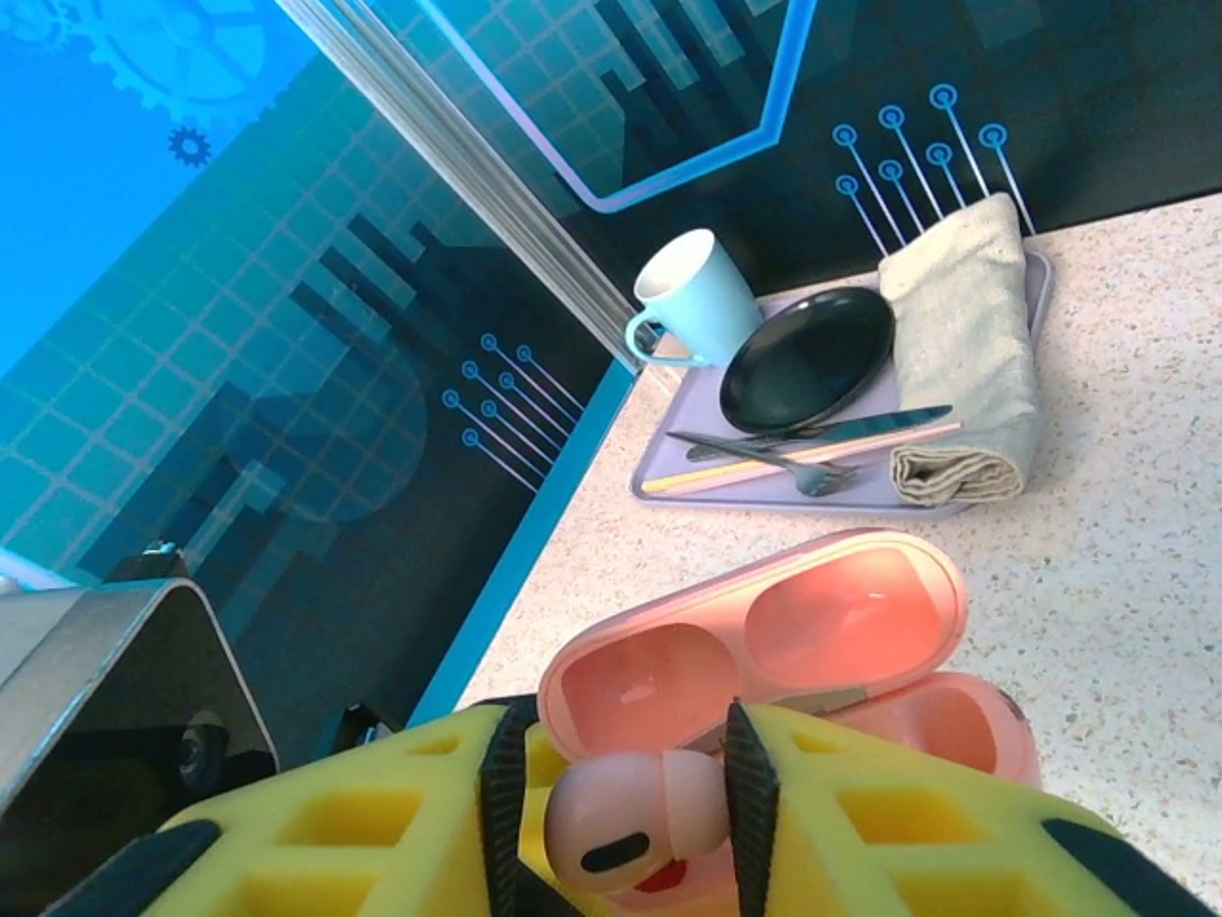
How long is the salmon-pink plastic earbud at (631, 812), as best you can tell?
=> It comes to about 2.0cm.
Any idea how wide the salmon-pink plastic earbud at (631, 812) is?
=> I'd put it at 1.3cm.
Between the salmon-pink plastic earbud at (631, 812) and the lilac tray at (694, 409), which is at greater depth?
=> The lilac tray is further.
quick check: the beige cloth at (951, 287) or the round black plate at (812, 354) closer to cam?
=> Should be the beige cloth.
